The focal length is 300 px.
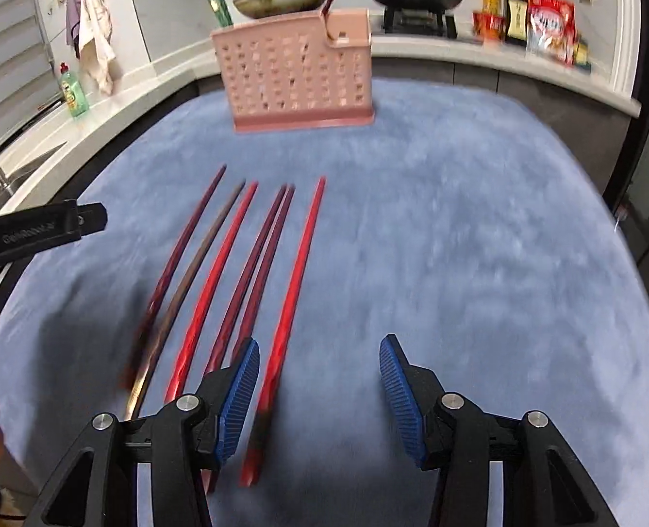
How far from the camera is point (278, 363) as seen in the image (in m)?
0.156

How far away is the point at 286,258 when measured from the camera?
0.680ft

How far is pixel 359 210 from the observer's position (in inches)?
9.15

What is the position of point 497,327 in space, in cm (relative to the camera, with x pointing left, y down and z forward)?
(-10.4, 3.8, 15.6)

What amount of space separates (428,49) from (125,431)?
2.562 feet

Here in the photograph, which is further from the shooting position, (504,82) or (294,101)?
(504,82)

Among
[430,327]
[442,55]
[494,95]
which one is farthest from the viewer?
[442,55]

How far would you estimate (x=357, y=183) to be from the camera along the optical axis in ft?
0.843

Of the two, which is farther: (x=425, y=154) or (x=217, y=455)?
(x=425, y=154)

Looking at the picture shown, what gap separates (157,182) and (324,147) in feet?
0.645

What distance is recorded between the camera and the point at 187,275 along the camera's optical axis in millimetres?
202

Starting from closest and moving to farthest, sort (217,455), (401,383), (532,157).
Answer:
1. (217,455)
2. (401,383)
3. (532,157)

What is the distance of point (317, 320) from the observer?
17.5 centimetres

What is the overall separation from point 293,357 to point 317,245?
84 mm

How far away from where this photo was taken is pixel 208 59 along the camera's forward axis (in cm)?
65.7

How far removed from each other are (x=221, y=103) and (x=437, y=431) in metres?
0.575

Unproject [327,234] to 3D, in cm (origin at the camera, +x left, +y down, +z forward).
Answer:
(-0.2, -2.1, 21.9)

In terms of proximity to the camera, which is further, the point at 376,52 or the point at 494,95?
the point at 376,52

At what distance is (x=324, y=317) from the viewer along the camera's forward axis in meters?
0.175

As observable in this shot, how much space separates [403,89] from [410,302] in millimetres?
420

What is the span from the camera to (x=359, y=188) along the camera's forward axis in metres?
0.252

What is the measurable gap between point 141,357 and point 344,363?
0.131m

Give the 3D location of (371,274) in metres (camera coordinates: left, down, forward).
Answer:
(-0.030, 0.007, 0.192)
